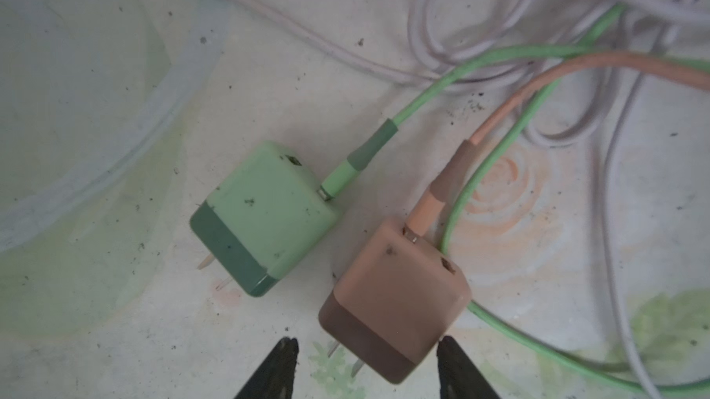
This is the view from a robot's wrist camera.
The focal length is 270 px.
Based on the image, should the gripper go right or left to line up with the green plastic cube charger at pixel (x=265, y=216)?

left

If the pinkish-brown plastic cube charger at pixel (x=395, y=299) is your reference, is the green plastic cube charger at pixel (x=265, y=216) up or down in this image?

up

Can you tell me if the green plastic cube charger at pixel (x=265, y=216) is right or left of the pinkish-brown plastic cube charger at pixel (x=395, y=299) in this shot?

left

